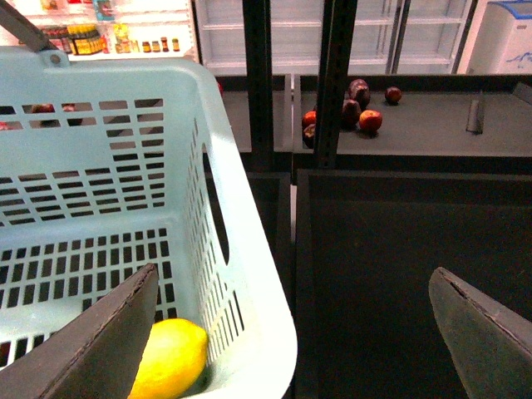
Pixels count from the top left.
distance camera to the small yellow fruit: 25.4cm.
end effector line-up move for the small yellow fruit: Left by 7.9cm and down by 16.0cm.
